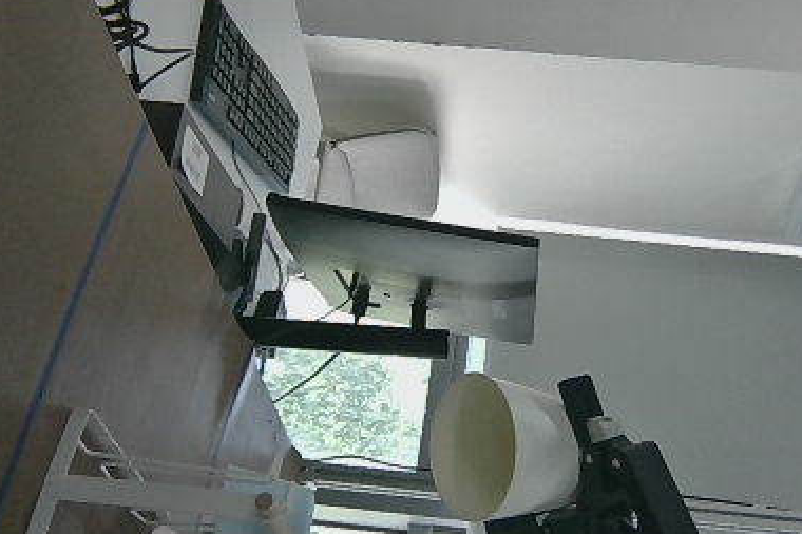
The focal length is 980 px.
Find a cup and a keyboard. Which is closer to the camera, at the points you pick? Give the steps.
Cup: at (503, 440), depth: about 55.6 cm
Keyboard: at (239, 98), depth: about 136.1 cm
Compare the depths: 55.6 < 136.1
Closer to the camera: cup
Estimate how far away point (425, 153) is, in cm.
265.8
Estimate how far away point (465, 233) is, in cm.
109.9
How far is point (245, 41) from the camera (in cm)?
138.3
